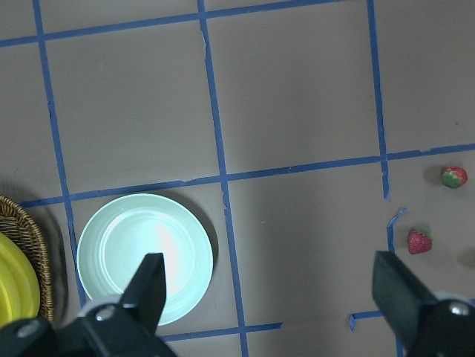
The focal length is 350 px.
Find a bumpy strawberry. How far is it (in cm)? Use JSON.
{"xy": [419, 239], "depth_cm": 49.7}
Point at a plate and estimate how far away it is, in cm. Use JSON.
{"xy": [137, 224], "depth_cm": 51.8}
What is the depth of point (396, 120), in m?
0.51
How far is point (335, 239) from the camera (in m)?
0.52
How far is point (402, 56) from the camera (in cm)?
50.1
